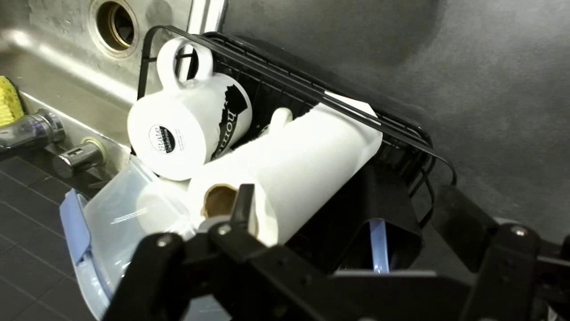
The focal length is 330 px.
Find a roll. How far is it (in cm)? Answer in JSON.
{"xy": [299, 162], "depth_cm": 21.0}
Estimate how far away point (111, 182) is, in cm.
32.9
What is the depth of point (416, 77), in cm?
35.6
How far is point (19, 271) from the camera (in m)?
0.482
